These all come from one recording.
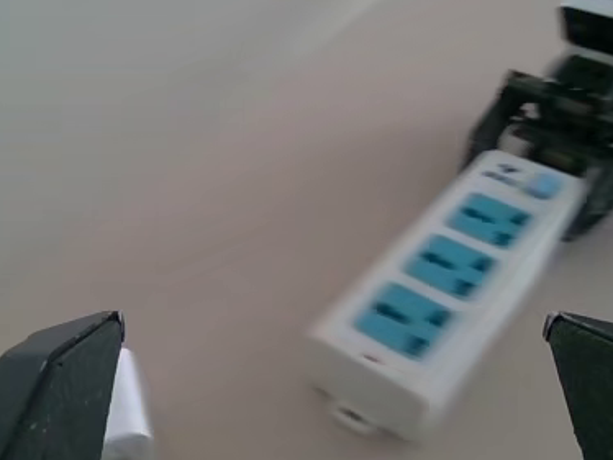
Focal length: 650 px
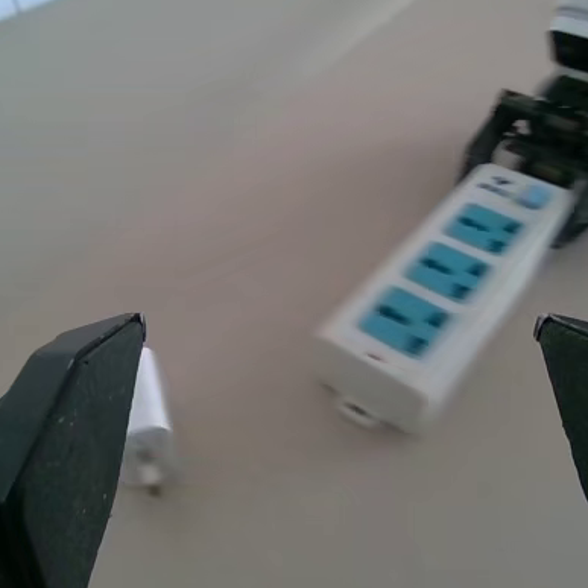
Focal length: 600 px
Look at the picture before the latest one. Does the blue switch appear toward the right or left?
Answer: right
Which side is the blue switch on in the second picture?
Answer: right
